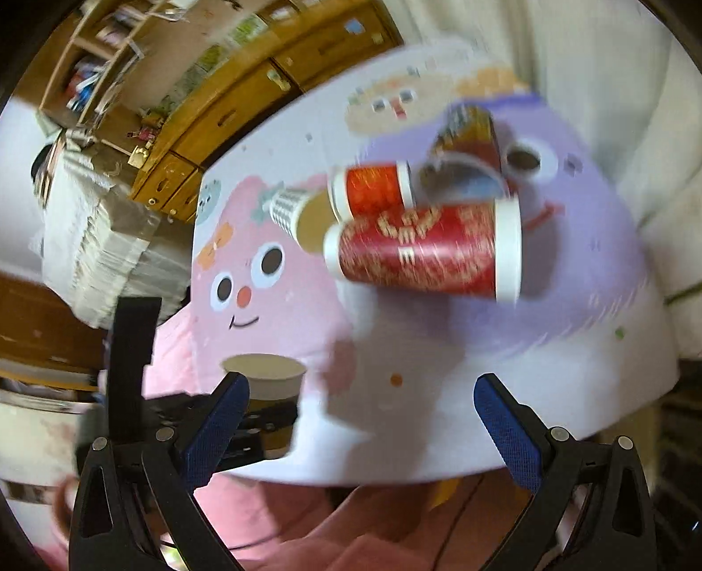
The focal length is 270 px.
Q1. Can you tell how far the spot at (281, 325) is from the camera? Tell me briefly.
A1. I'd estimate 0.38 m.

Q2. Which is nearer in depth, the spot at (331, 350) or the spot at (306, 150)? Tell me briefly.
A2. The spot at (331, 350) is closer to the camera.

Q3. Let me know the depth of the spot at (372, 167). Tell me briefly.
A3. I'd say 0.28 m.

